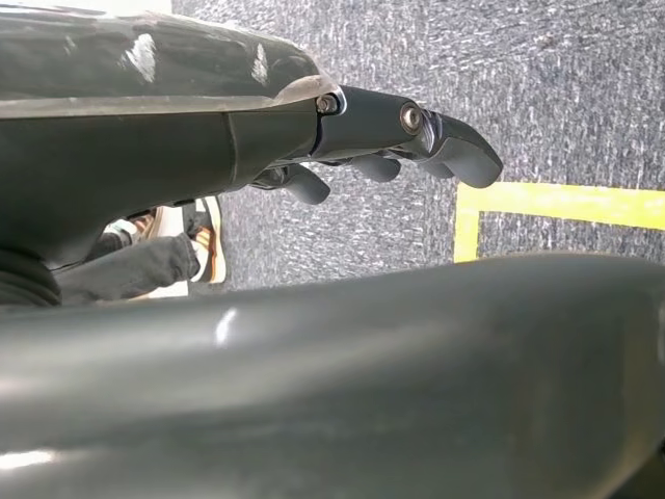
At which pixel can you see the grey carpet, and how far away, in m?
605,95, 0.594 metres
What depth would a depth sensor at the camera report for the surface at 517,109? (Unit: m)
Somewhere near 0.698 metres.
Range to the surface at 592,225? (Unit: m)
It's 0.626 metres away.
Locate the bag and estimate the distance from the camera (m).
This photo doesn't show any bag.
